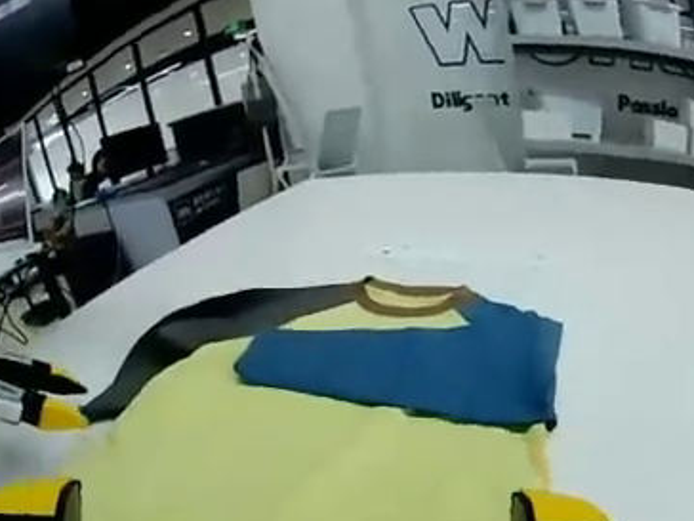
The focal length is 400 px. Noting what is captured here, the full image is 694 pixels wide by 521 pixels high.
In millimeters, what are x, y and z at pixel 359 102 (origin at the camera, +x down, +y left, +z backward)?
(-1022, -105, -2467)

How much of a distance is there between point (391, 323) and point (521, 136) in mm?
1818

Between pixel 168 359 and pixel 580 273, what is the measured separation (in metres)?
0.51

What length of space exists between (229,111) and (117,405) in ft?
10.98

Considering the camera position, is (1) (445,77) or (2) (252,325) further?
(1) (445,77)

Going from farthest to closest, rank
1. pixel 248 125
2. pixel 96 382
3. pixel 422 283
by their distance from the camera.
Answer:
pixel 248 125 → pixel 422 283 → pixel 96 382

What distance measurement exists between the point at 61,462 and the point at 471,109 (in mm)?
2713

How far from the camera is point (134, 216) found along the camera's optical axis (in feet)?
7.19

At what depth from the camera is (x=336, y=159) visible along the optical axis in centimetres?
235.9

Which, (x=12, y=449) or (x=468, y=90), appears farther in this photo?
(x=468, y=90)

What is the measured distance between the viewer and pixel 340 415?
29.8 cm

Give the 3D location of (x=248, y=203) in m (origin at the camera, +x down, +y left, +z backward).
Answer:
(-0.393, 0.649, -2.638)

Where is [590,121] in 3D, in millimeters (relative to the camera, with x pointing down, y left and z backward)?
(-805, -1379, -1869)

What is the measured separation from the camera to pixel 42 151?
4.83 m

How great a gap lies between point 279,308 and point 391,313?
140 mm

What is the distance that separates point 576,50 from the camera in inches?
78.93

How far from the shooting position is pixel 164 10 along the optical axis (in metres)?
3.21

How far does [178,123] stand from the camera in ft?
11.74

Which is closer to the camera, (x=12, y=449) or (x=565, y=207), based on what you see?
(x=12, y=449)

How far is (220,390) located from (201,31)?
13.343 feet

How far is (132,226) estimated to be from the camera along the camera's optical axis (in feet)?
7.29

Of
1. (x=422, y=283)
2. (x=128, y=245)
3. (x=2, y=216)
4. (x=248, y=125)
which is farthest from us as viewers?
(x=248, y=125)

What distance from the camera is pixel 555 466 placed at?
22.0 centimetres
